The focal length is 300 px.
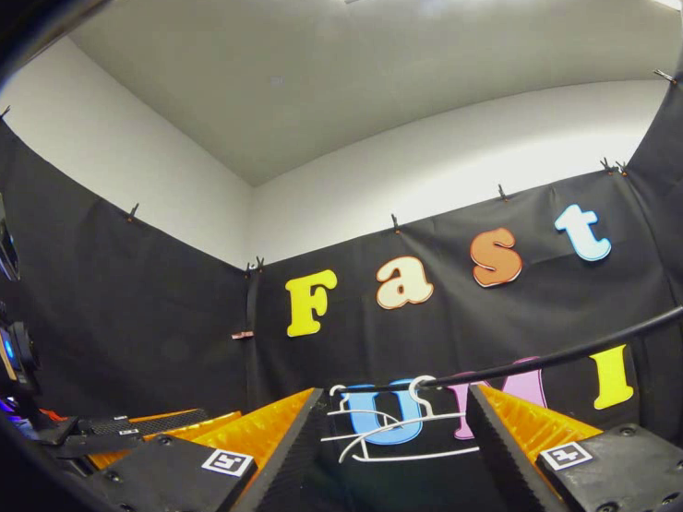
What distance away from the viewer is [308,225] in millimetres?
2137

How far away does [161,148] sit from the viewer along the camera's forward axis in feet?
6.414

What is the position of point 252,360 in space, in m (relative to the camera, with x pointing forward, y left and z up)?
(1.214, 0.413, -0.521)

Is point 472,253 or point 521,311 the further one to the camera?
point 472,253

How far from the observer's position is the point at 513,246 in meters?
0.998

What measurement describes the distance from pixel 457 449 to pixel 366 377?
1.493ft

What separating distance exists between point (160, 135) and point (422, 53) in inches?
86.47

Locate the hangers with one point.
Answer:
[389,434]

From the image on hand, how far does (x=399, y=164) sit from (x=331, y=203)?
1.971 feet

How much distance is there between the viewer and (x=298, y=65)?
5.585 feet

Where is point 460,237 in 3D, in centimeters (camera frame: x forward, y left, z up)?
(113.2, -47.9, 8.5)

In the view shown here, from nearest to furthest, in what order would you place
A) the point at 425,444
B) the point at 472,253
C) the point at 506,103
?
the point at 425,444, the point at 472,253, the point at 506,103

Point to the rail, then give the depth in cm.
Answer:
(564, 354), 24.4 cm

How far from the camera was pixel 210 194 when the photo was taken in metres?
2.269

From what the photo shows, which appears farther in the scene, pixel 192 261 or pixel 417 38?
pixel 417 38

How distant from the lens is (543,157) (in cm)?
154.7

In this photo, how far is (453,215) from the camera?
1.203 meters

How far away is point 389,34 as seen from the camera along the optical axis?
4.914 ft

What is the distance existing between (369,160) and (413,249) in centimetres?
134.4
